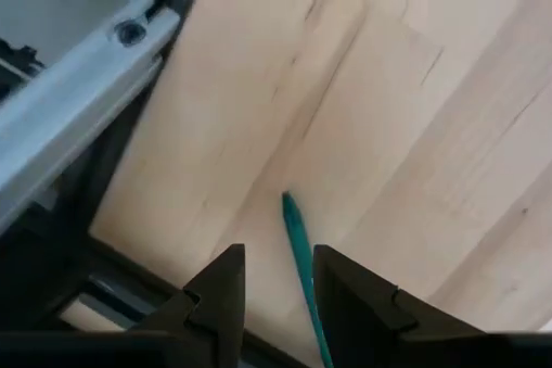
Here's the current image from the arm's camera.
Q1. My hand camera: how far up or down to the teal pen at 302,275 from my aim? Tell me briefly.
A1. Around 3.0 centimeters down, I think.

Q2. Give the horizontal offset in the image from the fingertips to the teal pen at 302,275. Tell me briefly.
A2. From here, 1.2 centimeters right.

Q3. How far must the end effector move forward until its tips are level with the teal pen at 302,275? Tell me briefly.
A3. 3.6 centimeters or so.

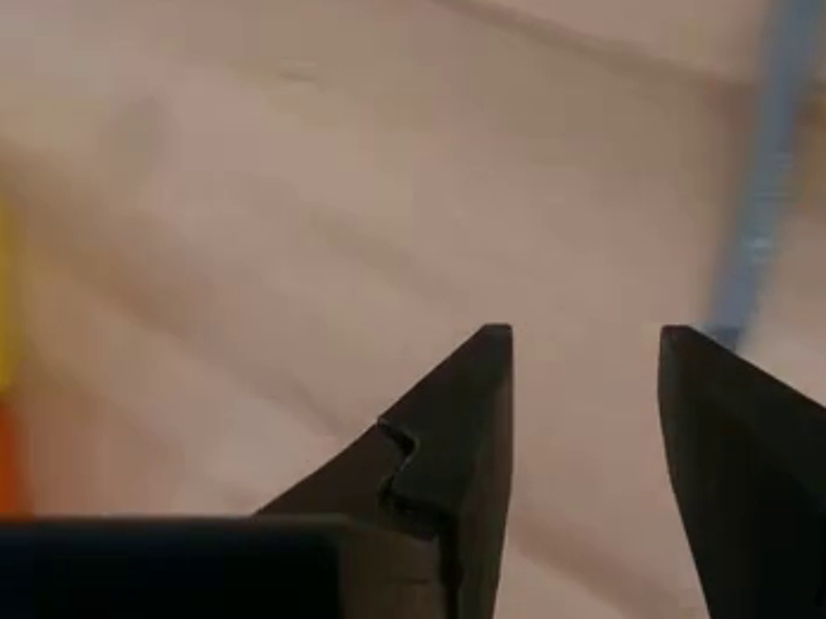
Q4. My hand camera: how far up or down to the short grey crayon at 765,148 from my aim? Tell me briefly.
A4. Around 1.8 centimeters up, I think.

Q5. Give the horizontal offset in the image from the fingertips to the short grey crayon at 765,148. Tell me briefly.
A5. From here, 3.6 centimeters right.

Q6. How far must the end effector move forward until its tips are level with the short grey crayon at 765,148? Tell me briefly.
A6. 4.7 centimeters or so.

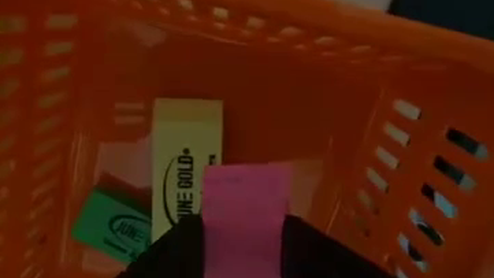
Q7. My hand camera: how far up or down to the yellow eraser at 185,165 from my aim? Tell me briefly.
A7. Around 1.0 centimeters up, I think.

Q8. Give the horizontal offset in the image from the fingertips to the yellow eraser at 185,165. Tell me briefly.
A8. From here, 1.6 centimeters left.

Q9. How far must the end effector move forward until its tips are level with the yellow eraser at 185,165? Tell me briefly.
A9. 2.6 centimeters or so.

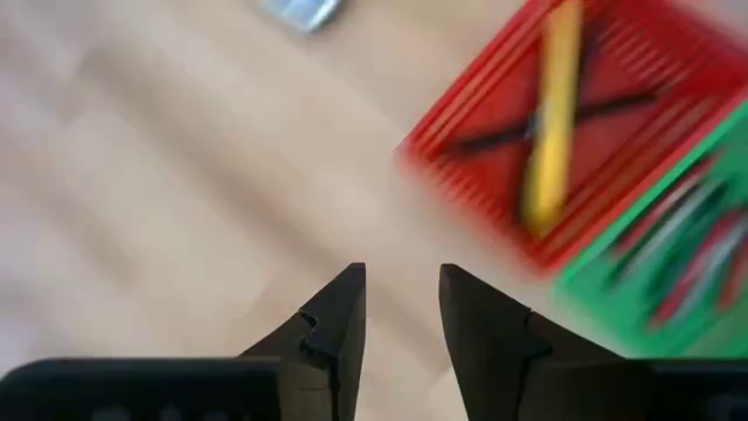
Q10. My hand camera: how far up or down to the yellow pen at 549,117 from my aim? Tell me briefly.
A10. Around 2.9 centimeters up, I think.

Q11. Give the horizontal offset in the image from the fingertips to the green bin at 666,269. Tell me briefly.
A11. From here, 18.3 centimeters right.

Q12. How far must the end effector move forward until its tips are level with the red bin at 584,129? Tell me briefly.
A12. 15.8 centimeters or so.

